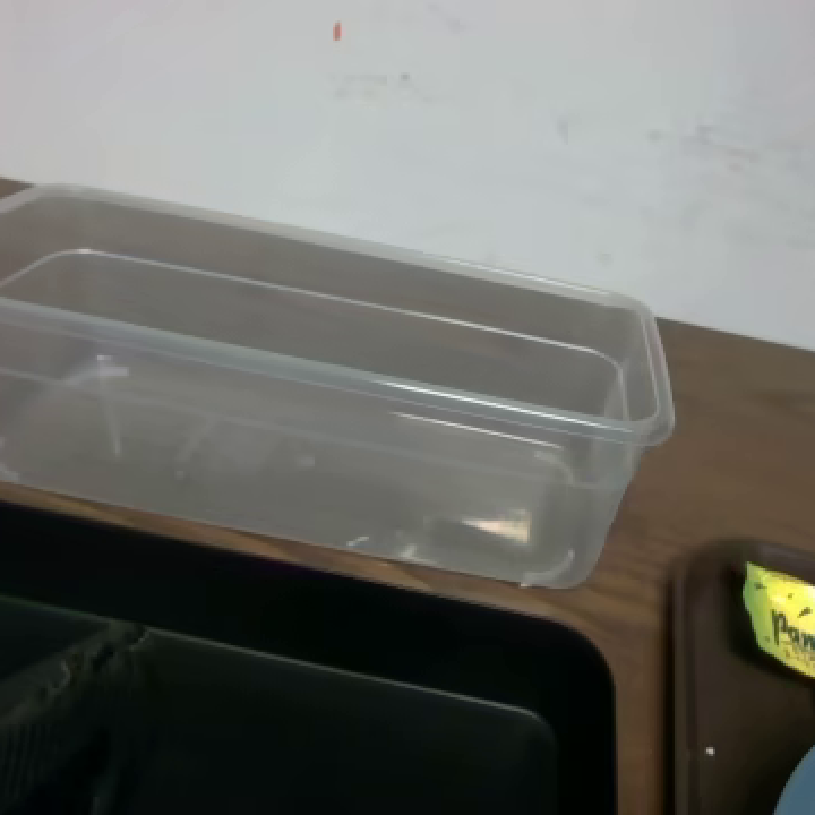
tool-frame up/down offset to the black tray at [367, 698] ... 0.140 m down
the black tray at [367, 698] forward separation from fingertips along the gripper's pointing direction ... 0.123 m
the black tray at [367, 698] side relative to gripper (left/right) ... Left
